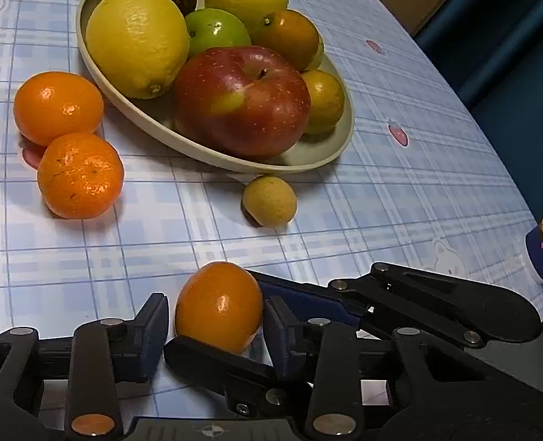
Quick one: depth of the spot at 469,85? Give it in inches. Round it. around 24 in
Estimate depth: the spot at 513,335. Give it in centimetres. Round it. around 14 cm
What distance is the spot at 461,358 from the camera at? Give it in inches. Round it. around 3 in
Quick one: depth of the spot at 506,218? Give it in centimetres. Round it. around 41 cm
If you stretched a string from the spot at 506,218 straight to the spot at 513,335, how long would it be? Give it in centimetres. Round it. around 31 cm
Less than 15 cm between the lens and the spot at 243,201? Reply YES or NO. NO
